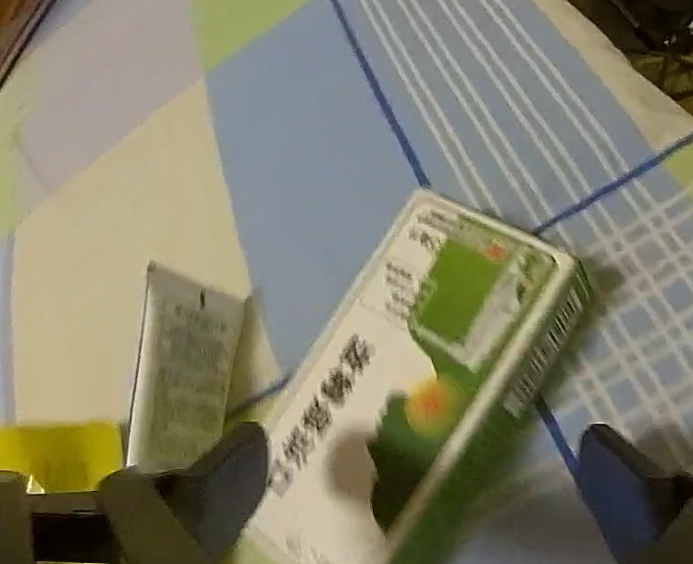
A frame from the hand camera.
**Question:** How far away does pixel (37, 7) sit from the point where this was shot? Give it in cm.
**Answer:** 46.2

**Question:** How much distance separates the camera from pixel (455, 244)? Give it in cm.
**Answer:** 19.2

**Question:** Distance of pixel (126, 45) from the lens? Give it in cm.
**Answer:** 38.4

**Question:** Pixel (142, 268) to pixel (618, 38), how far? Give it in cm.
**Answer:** 49.9

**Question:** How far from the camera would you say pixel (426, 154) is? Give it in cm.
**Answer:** 24.9

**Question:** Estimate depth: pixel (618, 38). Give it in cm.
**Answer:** 58.3

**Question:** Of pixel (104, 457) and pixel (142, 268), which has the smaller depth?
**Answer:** pixel (104, 457)

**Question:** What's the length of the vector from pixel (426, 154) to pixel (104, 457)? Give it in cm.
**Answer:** 16.7

